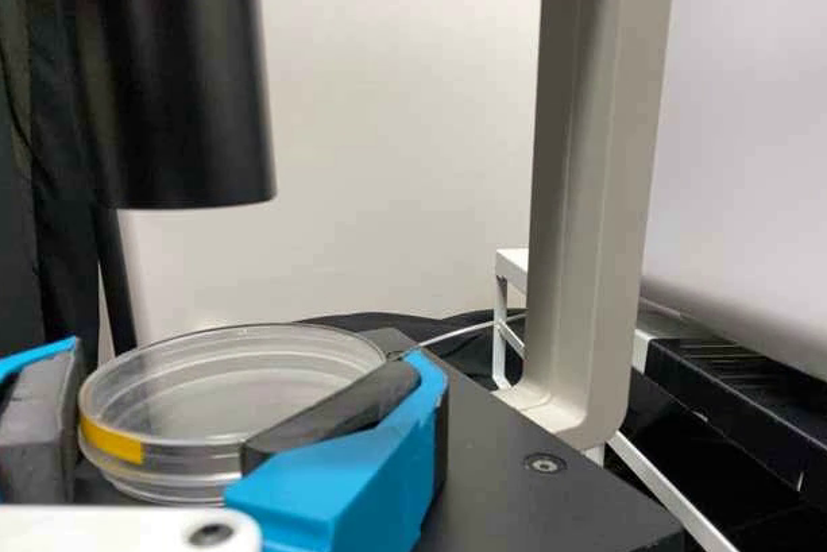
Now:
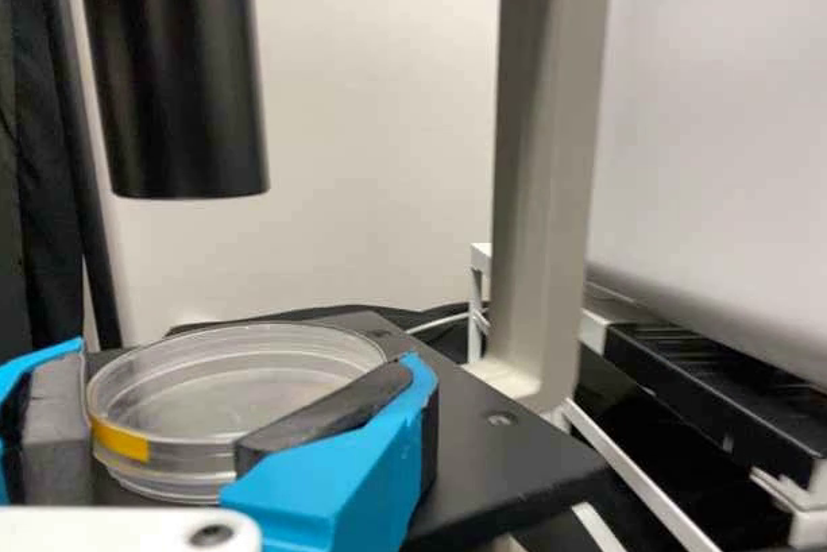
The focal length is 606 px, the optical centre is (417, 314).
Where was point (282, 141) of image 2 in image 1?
[301, 145]
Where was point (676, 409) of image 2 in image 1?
[734, 439]
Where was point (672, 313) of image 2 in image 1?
[728, 331]
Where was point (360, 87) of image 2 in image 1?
[380, 89]
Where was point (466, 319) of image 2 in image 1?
[489, 328]
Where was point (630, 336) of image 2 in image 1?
[677, 354]
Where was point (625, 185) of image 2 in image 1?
[672, 189]
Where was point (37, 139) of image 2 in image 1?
[52, 146]
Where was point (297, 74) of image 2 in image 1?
[316, 77]
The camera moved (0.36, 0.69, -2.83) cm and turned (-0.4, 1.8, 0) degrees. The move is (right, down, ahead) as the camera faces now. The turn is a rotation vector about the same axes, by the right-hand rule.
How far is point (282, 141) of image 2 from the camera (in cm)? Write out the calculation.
Same point in image 1: (301, 145)
Lens distortion: small
Without the rotation = (301, 145) rotated by (0.4, -1.8, 0) degrees = (281, 139)
Parallax in y = 139 - 141 = -2 px, too small to triangulate
Estimated depth ≈ 87.1 cm
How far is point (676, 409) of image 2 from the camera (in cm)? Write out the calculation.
Same point in image 1: (734, 439)
Lens distortion: small
Without the rotation = (734, 439) rotated by (0.4, -1.8, 0) degrees = (710, 433)
Parallax in x = 710 - 676 = 34 px
Pixels from centre = 710 - 417 = 293 px
Depth = (focal length · move right - pixels from centre · move ahead) / parallax = (606 · 0.36 - 293 · (-2.83)) / 34 = (218.16 - (-829.19)) / 34 = 1047.35 / 34 = 30.8 cm
